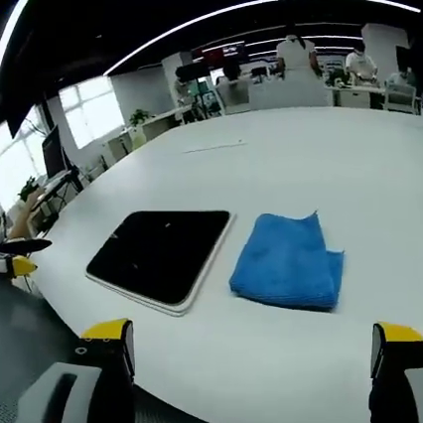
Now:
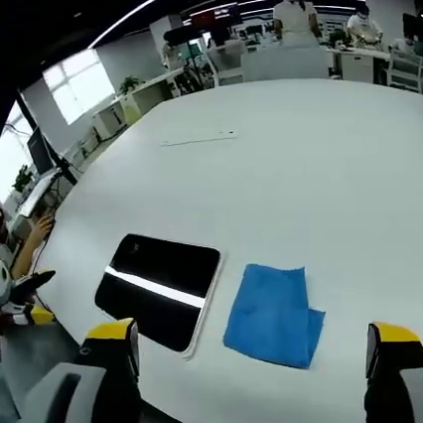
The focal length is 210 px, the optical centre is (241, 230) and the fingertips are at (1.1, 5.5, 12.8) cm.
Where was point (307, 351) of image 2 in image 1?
[332, 285]
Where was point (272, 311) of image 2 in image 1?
[287, 252]
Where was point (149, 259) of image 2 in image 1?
[154, 228]
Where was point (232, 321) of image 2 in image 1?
[241, 264]
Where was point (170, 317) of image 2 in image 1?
[168, 268]
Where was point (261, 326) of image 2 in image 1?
[275, 266]
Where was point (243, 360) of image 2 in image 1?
[252, 308]
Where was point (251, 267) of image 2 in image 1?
[264, 216]
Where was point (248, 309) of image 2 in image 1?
[260, 251]
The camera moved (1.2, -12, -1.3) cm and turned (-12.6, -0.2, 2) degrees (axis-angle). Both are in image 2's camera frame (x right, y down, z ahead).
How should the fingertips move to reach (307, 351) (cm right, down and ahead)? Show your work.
Same point in image 1: (332, 285)
Lens distortion: too large to triangulate
Depth ≈ 19.3 cm
Right of the camera ≈ 7.2 cm
Down from the camera ≈ 13.1 cm
Offset = (right, down, depth) − fingertips = (7.2, 13.1, 19.3) − (1.1, 5.5, 12.8) = (6.1, 7.6, 6.5) cm
Is that point where the fingertips would close? no
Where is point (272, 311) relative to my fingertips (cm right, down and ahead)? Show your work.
Same point in image 1: (287, 252)
Lens distortion: small
Without the rotation = (287, 252) rotated by (12.6, 0.2, -2) degrees = (288, 204)
Disparity in y = 204 − 311 = -107 px
Pixels from centre = 204 − 230 = -26 px
Depth = (focal length × move down − pixels from centre × move ahead) / disparity = (210 × (-12) − (-26) × (-1.3)) / (-107) = (-2520 − 33.8) / (-107) = -2553.8 / (-107) = 23.9 cm
Right of the camera ≈ 3.7 cm
Down from the camera ≈ 9.8 cm
Offset = (right, down, depth) − fingertips = (3.7, 9.8, 23.9) − (1.1, 5.5, 12.8) = (2.6, 4.3, 11.1) cm
Is that point where the fingertips would close? no
